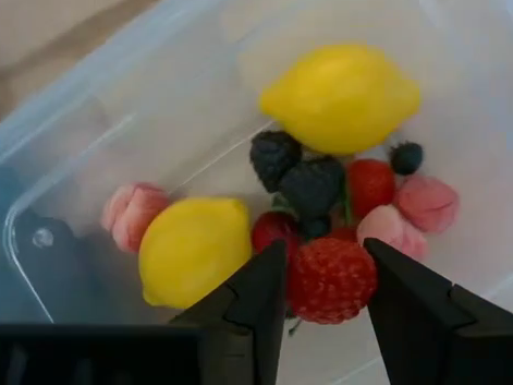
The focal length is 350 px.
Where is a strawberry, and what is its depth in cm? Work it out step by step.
Pixel: (331, 279)
Edges: (332, 238), (332, 323)
Apparent size = 323 - 238 = 85 px
True size ~ 2.1 cm
Distance = focal length * true size / apparent size = 350 * 2.1 / 85 = 8.6 cm
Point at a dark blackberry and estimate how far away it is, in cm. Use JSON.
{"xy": [276, 148], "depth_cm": 15.2}
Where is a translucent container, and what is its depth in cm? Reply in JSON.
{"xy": [147, 117], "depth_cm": 17.4}
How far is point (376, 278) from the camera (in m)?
0.088
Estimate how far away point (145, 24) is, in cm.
17.2
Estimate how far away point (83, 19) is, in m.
0.173
